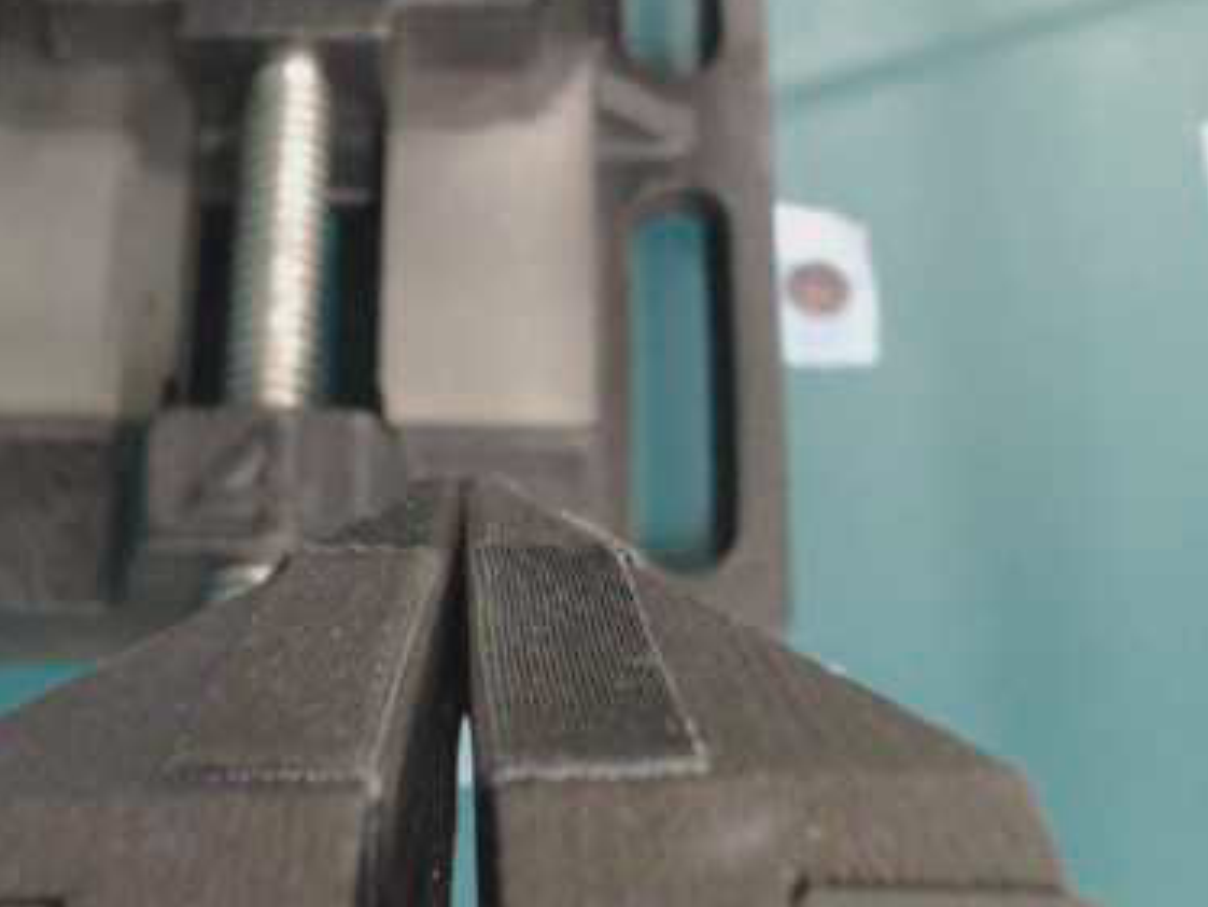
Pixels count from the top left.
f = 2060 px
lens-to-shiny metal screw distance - 301 millimetres
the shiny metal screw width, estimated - 13 millimetres
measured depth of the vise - 305 millimetres
